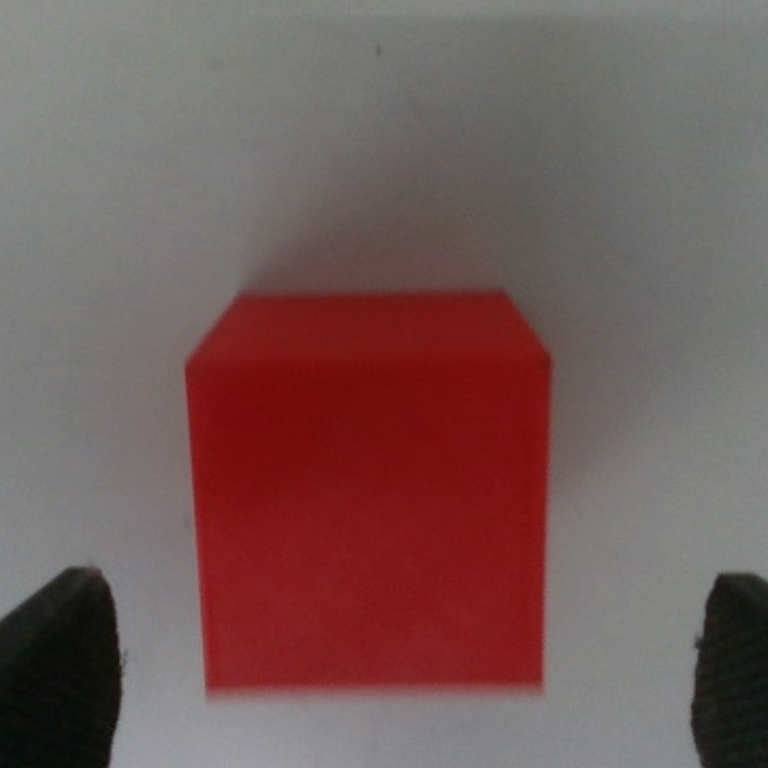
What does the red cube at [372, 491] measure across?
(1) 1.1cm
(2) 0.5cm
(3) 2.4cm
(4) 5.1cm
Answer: 4
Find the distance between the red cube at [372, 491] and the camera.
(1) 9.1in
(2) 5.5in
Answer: 2
